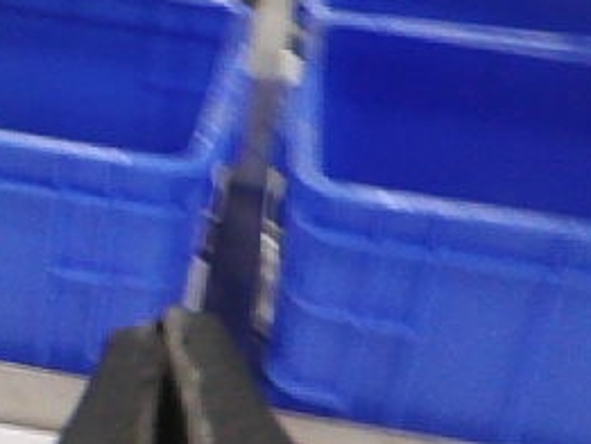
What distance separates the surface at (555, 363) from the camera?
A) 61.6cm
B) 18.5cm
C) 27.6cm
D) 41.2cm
A
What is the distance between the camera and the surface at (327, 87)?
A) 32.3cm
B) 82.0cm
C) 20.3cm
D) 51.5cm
B
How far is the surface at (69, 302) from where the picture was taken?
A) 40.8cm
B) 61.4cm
B
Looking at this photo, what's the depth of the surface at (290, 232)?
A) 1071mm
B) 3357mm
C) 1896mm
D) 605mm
D
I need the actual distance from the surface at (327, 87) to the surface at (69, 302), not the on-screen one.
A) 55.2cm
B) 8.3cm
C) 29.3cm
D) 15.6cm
C
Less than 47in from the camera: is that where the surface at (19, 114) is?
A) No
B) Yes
B
